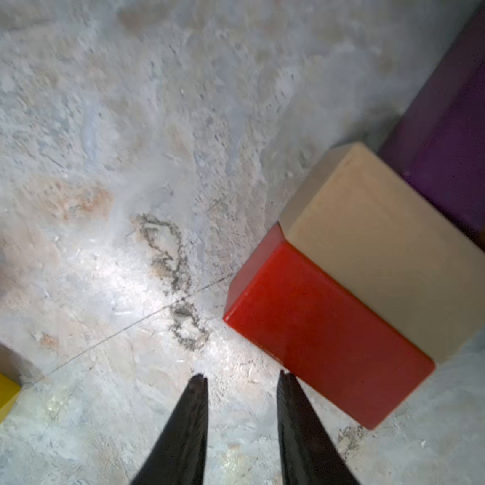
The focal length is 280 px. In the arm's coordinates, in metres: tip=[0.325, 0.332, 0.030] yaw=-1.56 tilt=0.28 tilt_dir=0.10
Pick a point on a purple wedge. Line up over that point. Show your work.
Purple wedge: at (469, 114)
Going straight down, the gripper lands at: (239, 370)
Gap right in the picture: about 0.058 m
Gap up in the picture: about 0.085 m
Picture right, in the arm's axes = (cos(yaw), sin(yaw)) = (cos(-1.56), sin(-1.56)) = (0.011, -1.000)
Picture up, in the arm's axes = (-sin(yaw), cos(yaw)) = (1.000, 0.011)
Move = gap right * picture right + gap up * picture up = 0.058 * (0.011, -1.000) + 0.085 * (1.000, 0.011) = (0.086, -0.057) m
Target = tip + move = (0.325, 0.332) + (0.086, -0.057) = (0.411, 0.275) m
Length of the move = sqrt(0.086^2 + (-0.057)^2) = 0.103 m
Lined up to begin with (within 0.02 m)? 0.103 >= 0.02, so no
